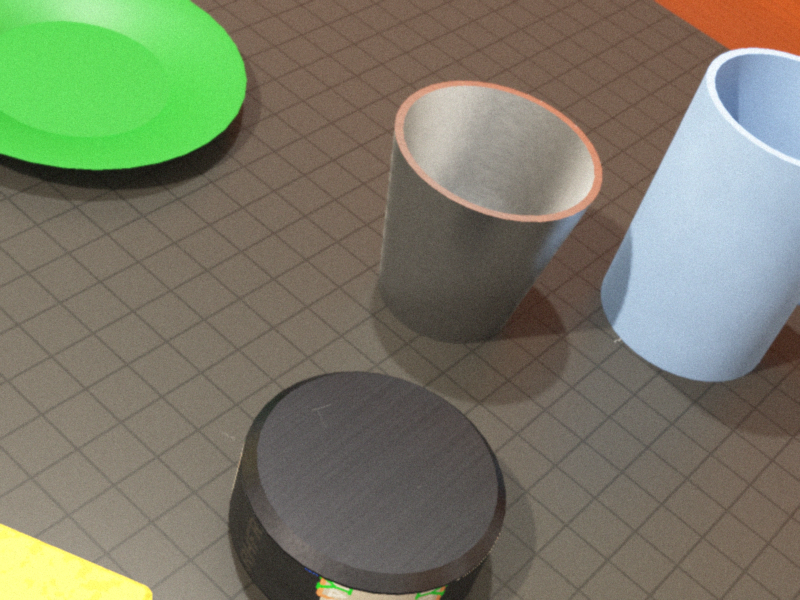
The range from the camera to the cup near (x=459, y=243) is 0.45 meters.
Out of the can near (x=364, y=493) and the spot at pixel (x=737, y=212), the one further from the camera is the spot at pixel (x=737, y=212).
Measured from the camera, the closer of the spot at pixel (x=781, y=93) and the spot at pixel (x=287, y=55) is the spot at pixel (x=781, y=93).
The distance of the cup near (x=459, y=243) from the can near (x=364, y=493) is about 0.10 meters.
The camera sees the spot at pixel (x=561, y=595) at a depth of 0.43 meters.
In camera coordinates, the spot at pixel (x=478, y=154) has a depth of 0.51 meters.
